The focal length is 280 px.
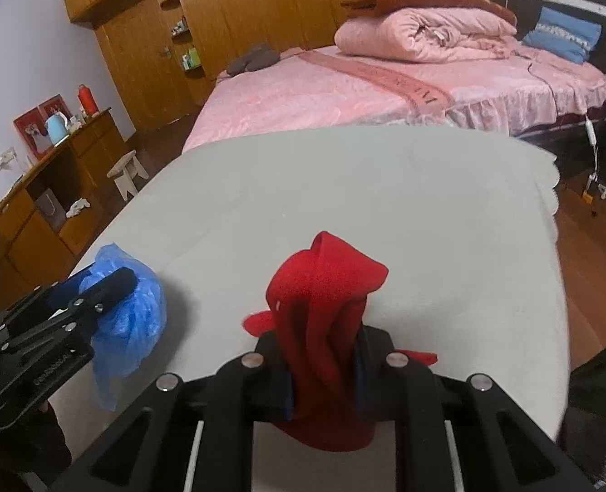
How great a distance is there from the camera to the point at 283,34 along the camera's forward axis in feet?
7.717

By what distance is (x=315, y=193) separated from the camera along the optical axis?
0.270 m

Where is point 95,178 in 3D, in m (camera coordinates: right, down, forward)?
(-1.533, -0.478, 1.571)

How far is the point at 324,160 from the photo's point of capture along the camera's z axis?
0.306 metres

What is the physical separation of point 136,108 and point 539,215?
4092 millimetres

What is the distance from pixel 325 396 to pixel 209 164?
15.01 inches

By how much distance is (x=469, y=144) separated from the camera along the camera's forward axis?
0.263m

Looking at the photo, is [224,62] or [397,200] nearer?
[397,200]

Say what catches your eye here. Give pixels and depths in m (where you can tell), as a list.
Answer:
- wooden cabinet (51, 197)
- bunched red cloth (323, 301): 0.089 m

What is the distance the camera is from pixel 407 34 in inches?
27.67

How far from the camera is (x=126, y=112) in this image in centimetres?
292.5

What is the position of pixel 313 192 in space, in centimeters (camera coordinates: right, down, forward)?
(1.0, -5.3, 27.2)

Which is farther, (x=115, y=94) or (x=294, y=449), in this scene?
(x=115, y=94)

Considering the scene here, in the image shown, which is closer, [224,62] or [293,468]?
[293,468]

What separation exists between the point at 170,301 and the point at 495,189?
1.023 feet

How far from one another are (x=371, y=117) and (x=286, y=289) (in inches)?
23.75

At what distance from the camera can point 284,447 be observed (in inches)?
4.87

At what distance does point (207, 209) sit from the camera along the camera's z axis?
0.305 m
